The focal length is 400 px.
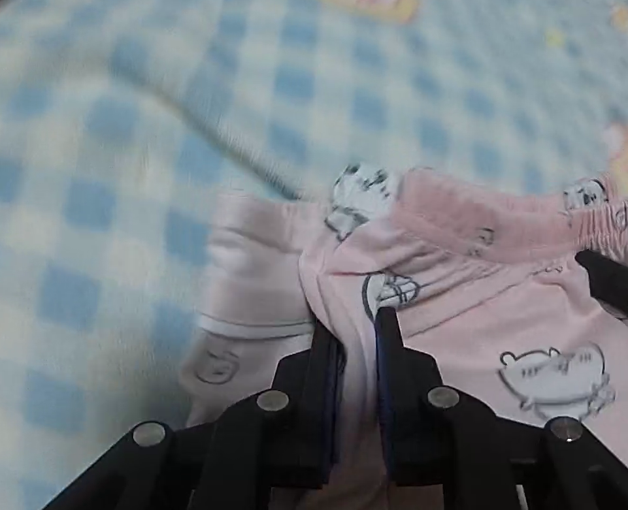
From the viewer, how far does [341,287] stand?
106mm

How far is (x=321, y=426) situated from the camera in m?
0.074

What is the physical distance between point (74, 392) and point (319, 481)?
0.058m

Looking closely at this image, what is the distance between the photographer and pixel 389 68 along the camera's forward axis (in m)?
0.149

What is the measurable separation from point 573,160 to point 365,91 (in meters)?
0.120

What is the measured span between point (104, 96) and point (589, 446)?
0.493ft

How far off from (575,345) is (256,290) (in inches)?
4.38

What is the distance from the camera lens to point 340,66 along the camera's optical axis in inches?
5.55

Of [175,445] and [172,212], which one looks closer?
[175,445]

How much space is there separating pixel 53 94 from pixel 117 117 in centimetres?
2.5

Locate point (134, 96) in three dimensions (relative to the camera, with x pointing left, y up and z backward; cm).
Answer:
(5.6, 4.7, -10.8)

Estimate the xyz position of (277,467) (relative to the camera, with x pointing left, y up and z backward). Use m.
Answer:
(0.007, -0.039, -0.066)

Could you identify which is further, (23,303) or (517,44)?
(517,44)

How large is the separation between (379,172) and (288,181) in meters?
0.028

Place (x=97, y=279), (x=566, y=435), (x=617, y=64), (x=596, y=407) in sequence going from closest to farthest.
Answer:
(x=566, y=435), (x=97, y=279), (x=596, y=407), (x=617, y=64)

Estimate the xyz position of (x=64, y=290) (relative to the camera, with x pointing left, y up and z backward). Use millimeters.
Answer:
(61, -10, -84)

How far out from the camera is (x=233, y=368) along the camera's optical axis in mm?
93

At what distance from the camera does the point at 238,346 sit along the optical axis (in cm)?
9.5

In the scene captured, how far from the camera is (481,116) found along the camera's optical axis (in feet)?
0.508

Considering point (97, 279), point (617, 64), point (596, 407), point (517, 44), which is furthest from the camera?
point (617, 64)

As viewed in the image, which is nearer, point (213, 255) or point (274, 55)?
point (213, 255)

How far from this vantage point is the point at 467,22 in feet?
0.631

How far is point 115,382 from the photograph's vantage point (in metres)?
0.082
